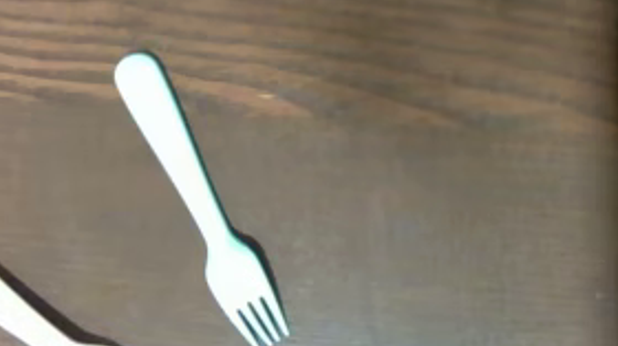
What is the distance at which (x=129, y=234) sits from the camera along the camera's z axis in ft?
1.216

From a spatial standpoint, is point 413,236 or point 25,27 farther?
point 25,27

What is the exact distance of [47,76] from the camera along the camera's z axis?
38.7 cm

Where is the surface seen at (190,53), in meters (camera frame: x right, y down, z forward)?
(-0.058, -0.060, 0.380)

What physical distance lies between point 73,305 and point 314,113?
150 mm

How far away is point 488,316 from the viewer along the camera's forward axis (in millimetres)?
344

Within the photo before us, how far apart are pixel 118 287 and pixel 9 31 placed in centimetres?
14.2

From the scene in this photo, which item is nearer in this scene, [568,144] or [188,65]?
[568,144]

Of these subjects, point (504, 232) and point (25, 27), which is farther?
point (25, 27)

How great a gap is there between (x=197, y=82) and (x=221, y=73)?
1.3 centimetres

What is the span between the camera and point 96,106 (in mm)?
382

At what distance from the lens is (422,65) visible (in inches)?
14.39

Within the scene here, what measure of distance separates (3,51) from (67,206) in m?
0.087

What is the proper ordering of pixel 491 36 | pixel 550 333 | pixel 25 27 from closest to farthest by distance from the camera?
1. pixel 550 333
2. pixel 491 36
3. pixel 25 27

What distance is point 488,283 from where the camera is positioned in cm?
34.6

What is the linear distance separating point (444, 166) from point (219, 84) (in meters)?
0.121

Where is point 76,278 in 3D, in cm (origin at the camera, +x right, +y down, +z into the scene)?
(-11.1, 5.2, 37.1)

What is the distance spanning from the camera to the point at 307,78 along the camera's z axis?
371 mm

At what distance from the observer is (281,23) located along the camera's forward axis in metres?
0.377

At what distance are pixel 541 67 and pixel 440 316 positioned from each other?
0.138 metres

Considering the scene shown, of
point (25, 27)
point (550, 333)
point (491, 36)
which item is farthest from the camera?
point (25, 27)

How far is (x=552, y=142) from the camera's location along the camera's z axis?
352 mm

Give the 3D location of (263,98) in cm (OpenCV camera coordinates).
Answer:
(-2.1, -3.8, 37.3)
